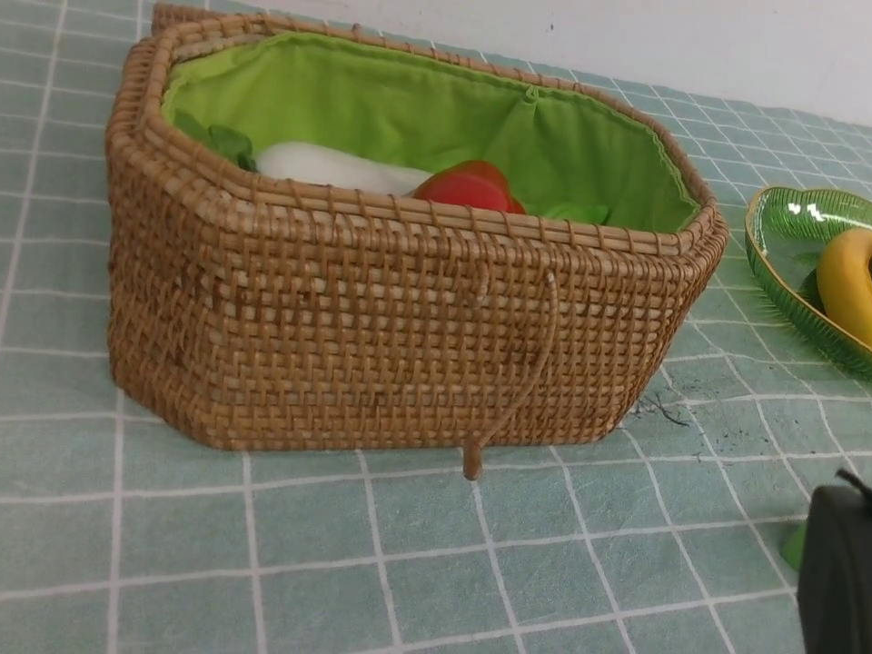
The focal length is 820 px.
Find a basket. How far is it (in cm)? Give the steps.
Position in the image: (342, 319)
Edge pixels: (112, 215), (703, 288)
Span in the image = sqrt((703 - 112)^2 + (288 - 215)^2) = 595 px
True span ≈ 24.3 cm
Distance = focal length * true span / span in the image = 820 * 24.3 / 595 = 33.5 cm
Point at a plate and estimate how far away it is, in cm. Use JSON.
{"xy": [795, 219], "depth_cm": 66.5}
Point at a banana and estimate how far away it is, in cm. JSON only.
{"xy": [847, 292], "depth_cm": 57.5}
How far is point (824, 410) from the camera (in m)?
0.508
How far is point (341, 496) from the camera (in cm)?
35.8
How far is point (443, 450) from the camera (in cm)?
39.0
